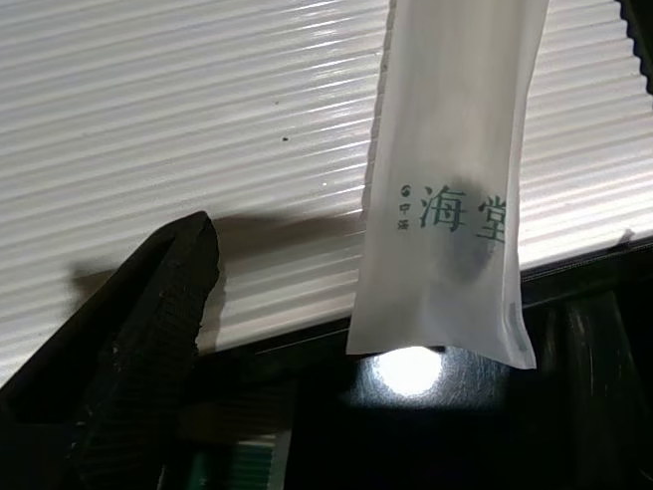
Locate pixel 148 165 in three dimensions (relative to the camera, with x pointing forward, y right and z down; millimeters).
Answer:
(149, -39, -18)

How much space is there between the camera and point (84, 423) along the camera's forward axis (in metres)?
0.085

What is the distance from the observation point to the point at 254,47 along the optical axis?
0.154 meters

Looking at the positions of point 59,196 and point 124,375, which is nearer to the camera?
point 124,375

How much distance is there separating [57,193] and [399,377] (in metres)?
0.103

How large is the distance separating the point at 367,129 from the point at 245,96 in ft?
0.095

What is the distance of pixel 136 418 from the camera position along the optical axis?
3.91 inches

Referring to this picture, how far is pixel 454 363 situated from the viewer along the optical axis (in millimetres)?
189

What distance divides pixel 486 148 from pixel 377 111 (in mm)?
30

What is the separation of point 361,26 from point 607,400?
0.417ft

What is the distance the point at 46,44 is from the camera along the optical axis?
15.7 centimetres

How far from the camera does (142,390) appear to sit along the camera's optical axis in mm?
101

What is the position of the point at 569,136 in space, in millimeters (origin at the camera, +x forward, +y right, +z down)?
(148, 58, -26)

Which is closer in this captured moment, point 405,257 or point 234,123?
point 405,257

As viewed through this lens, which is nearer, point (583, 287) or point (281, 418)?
point (583, 287)

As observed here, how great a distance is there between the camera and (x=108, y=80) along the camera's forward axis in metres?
0.154

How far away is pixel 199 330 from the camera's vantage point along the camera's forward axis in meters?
0.141

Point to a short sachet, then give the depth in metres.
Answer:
(454, 141), 0.131 metres
